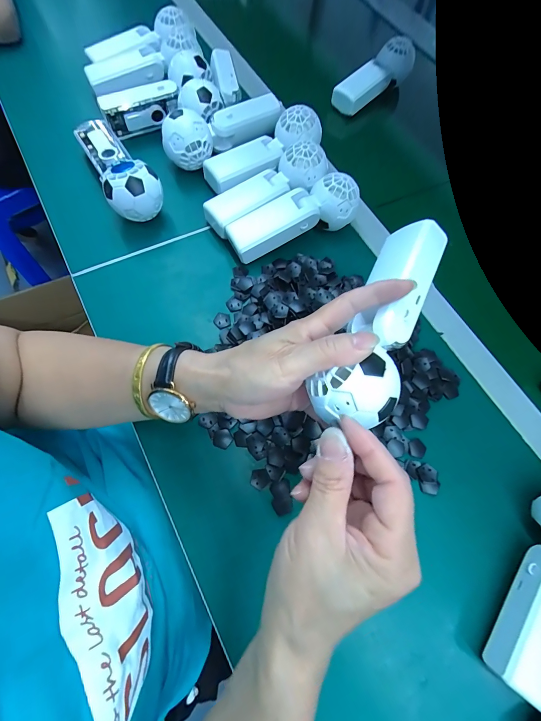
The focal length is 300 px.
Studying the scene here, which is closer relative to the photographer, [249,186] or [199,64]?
[249,186]

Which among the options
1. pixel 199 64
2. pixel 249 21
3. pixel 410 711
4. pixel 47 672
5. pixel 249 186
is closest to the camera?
pixel 47 672

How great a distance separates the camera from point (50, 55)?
53.0 centimetres

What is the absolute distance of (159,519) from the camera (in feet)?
0.963

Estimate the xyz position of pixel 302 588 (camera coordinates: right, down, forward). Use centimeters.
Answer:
(1.6, 11.2, 14.7)

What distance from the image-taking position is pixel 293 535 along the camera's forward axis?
6.16 inches

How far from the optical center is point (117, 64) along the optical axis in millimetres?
446

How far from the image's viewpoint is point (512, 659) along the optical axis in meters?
0.225

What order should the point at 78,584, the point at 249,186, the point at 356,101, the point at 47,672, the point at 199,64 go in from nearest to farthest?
the point at 47,672 < the point at 78,584 < the point at 249,186 < the point at 199,64 < the point at 356,101

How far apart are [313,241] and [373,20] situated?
2078 mm

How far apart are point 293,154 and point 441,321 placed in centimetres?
27.4

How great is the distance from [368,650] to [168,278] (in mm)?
407

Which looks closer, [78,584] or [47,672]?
[47,672]

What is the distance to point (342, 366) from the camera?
0.191 m

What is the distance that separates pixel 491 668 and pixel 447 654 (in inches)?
1.16

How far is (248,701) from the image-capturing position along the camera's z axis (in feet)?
0.528

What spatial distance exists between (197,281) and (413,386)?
0.892 feet

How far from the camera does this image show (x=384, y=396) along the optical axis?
7.41 inches

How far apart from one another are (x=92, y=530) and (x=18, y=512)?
1.87 inches

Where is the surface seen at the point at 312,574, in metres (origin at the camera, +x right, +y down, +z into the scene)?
(0.020, 0.104, 0.146)

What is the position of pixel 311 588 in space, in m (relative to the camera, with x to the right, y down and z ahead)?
(0.020, 0.110, 0.145)

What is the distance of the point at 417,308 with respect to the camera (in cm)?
22.0

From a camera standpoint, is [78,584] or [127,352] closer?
[78,584]
